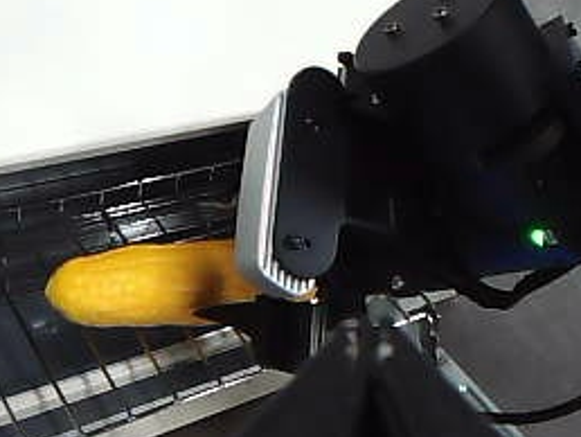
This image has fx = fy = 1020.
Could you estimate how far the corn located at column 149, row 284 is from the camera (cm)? around 42.6cm
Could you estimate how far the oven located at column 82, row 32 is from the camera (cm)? around 47.7cm
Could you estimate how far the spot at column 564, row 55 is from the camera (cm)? around 34.5cm
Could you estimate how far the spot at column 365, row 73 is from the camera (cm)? around 34.9cm
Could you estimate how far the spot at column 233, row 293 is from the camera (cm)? around 42.1cm
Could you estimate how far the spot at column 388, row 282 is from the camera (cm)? around 37.4cm
